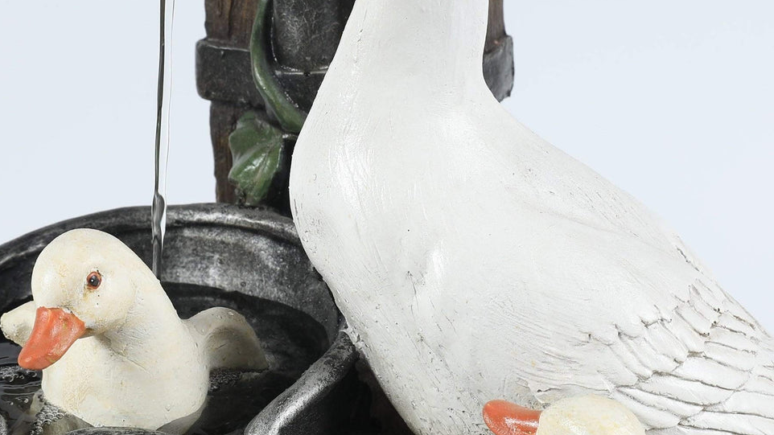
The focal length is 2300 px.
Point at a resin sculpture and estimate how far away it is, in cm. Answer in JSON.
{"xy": [121, 336], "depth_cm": 69.9}
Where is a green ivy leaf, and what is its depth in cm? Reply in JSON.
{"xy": [257, 156], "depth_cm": 84.3}
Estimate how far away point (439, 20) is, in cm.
68.6
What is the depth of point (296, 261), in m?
0.800
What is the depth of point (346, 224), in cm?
68.4
